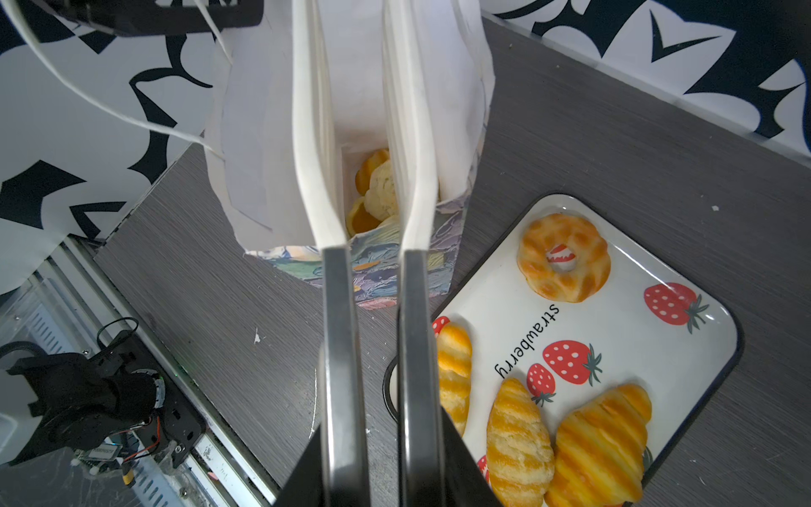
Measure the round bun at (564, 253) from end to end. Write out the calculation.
Actual size ≈ 10.3 cm
Edge pixels: (556, 301), (572, 216)
Size in pixels = √((572 - 556)² + (301 - 216)²) = 86 px
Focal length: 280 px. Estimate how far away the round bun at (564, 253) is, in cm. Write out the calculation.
Distance from the camera = focal length × actual size / size in pixels = 280 × 10.3 / 86 = 33.5 cm
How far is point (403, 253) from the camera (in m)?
0.075
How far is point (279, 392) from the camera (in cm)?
38.2
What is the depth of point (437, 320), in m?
0.360
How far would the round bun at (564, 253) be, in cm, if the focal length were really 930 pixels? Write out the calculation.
Distance from the camera = focal length × actual size / size in pixels = 930 × 10.3 / 86 = 111.4 cm
